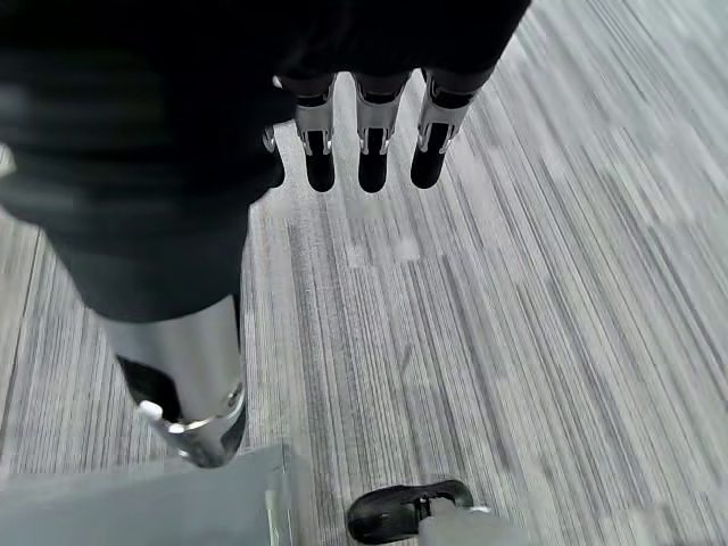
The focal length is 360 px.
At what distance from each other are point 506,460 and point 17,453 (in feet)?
2.485

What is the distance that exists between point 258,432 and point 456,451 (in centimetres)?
31.2

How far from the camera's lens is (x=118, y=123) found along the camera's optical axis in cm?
4.0

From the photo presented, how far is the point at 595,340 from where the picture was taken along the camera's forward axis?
0.638 m

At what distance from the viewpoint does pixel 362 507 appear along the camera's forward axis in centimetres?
50.7

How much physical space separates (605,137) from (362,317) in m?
0.711

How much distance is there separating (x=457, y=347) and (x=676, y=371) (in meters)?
0.382

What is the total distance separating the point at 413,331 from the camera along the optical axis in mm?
631

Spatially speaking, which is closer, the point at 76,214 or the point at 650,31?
the point at 76,214

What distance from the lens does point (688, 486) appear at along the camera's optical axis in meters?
0.554

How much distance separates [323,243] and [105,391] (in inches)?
17.47

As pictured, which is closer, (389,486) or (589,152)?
(389,486)

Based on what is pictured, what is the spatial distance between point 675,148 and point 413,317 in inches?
29.39

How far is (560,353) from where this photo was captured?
62.7cm

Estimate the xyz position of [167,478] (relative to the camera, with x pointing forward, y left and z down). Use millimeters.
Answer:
(536, 267, 283)

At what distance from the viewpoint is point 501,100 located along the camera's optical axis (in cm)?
85.3

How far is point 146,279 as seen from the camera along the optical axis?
0.171ft

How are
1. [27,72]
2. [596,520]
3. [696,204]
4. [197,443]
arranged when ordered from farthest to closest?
[696,204] → [596,520] → [197,443] → [27,72]

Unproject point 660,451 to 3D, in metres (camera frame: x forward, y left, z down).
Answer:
(0.573, -0.505, 0.261)

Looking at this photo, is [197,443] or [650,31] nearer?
[197,443]

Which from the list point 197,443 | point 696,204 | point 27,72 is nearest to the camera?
point 27,72

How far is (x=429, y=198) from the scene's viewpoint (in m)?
0.741

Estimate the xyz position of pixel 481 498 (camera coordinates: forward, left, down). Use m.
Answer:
(0.541, -0.203, 0.316)
